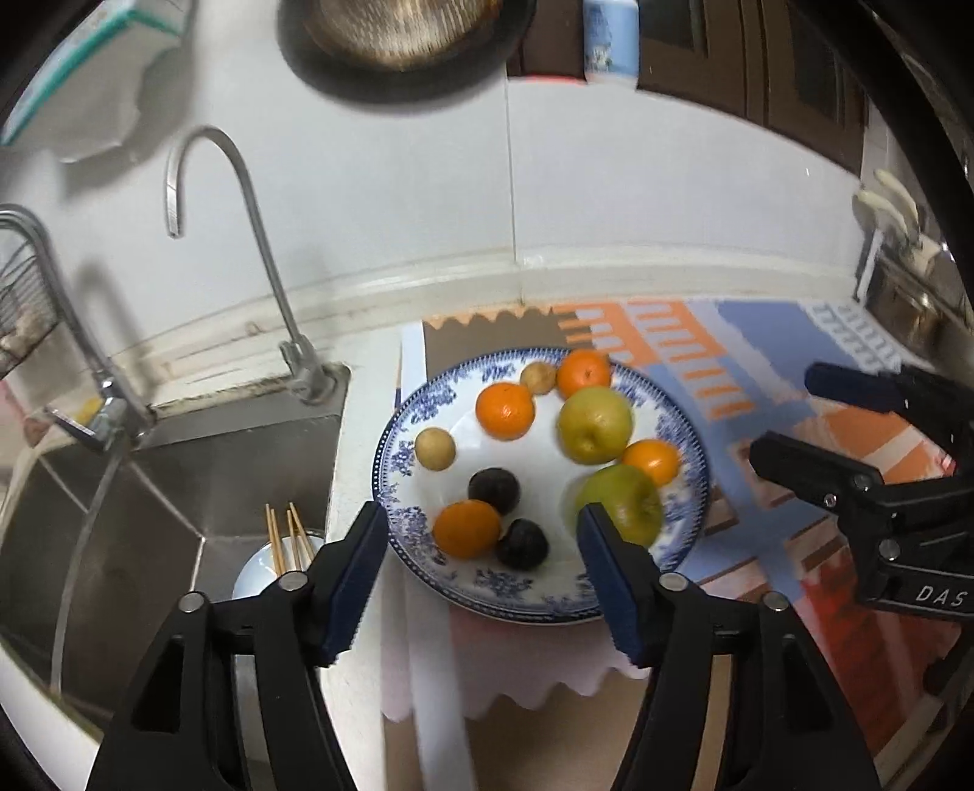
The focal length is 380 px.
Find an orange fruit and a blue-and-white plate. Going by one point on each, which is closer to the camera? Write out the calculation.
Orange fruit: pixel (505, 404), depth ≈ 24.0 cm
Blue-and-white plate: pixel (556, 591), depth ≈ 17.0 cm
Depths: 17.0 < 24.0
Closer: blue-and-white plate
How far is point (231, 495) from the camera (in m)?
0.371
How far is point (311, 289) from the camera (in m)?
0.359
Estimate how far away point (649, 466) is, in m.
0.202
